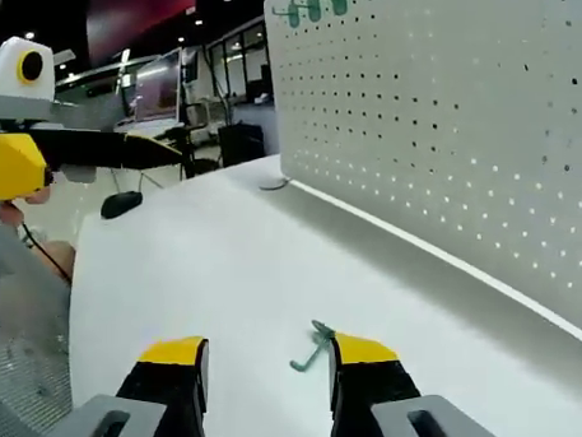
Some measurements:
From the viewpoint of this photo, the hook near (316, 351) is 20.2 cm away.
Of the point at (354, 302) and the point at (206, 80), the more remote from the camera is the point at (206, 80).
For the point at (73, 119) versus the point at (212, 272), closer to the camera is the point at (212, 272).
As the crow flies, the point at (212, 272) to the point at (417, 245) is 26.0 cm.
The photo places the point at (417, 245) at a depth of 32.3 cm.
